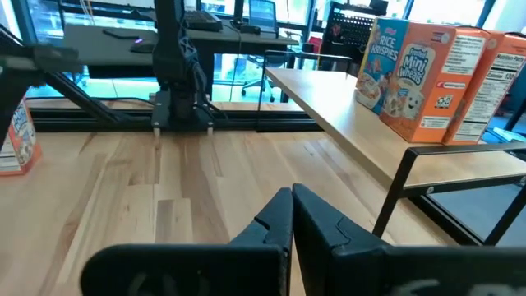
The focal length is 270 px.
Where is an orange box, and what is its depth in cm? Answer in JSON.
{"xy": [440, 53], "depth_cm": 27.1}
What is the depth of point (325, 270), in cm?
6.2
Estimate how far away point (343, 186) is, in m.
0.47
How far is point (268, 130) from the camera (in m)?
0.63
